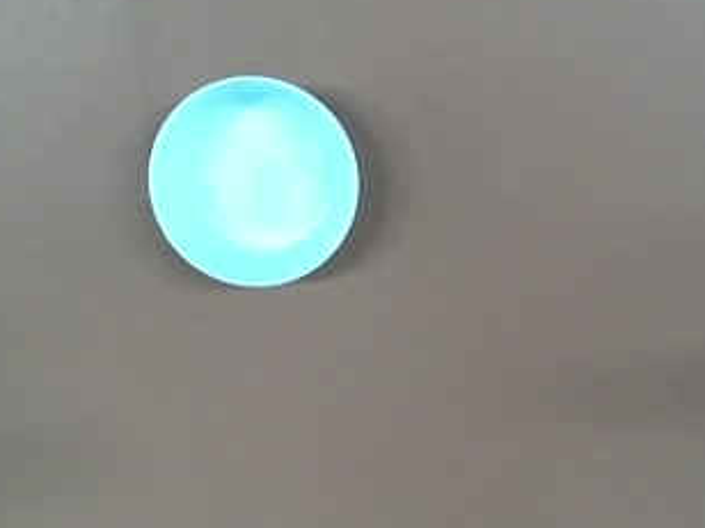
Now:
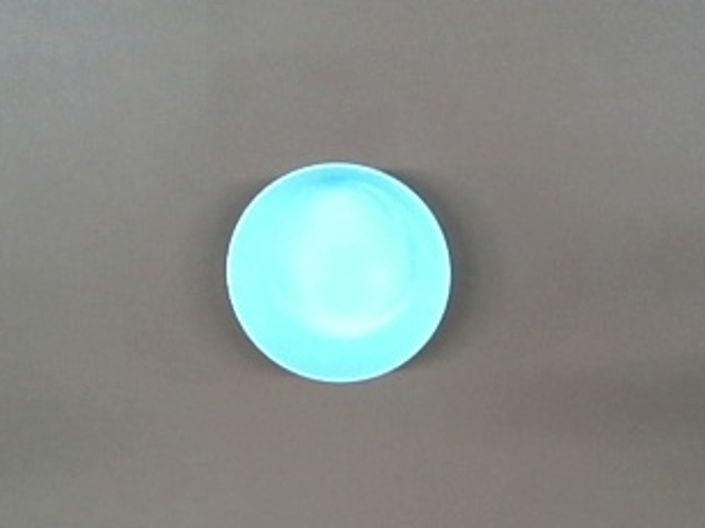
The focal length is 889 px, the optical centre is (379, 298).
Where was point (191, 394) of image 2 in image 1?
[127, 310]
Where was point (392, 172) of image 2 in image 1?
[302, 86]
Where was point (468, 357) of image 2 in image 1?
[385, 262]
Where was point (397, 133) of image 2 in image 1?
[304, 50]
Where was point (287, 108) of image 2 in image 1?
[199, 30]
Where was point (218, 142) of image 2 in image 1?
[137, 67]
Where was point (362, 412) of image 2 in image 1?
[289, 320]
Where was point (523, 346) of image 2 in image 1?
[436, 248]
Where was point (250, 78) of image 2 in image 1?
[163, 4]
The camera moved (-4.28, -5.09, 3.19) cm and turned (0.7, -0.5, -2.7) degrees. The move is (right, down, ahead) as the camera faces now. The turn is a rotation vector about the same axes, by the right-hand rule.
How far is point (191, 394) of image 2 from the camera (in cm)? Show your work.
In image 1: (127, 310)
Lens distortion: small
Without the rotation = (127, 310) rotated by (-0.7, 0.5, 2.7) degrees = (135, 309)
Parallax in y = 309 - 394 = -85 px
Pixels from centre = 309 - 298 = 11 px
Depth = (focal length · move down - pixels from centre · move ahead) / parallax = (889 · (-5.09) - 11 · 3.19) / (-85) = (-4525.01 - 35.09) / (-85) = -4560.1 / (-85) = 53.6 cm
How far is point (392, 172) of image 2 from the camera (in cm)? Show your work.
In image 1: (302, 86)
Lens distortion: small
Without the rotation = (302, 86) rotated by (-0.7, 0.5, 2.7) degrees = (320, 94)
Parallax in y = 94 - 172 = -78 px
Pixels from centre = 94 - 298 = -204 px
Depth = (focal length · move down - pixels from centre · move ahead) / parallax = (889 · (-5.09) - (-204) · 3.19) / (-78) = (-4525.01 - (-650.76)) / (-78) = -3874.25 / (-78) = 49.7 cm
